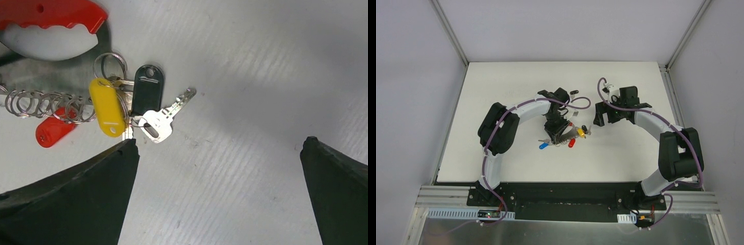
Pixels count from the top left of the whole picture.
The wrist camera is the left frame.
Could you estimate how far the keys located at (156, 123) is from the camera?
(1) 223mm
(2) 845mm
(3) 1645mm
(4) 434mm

1

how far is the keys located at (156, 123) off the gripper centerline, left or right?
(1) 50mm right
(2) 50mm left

2

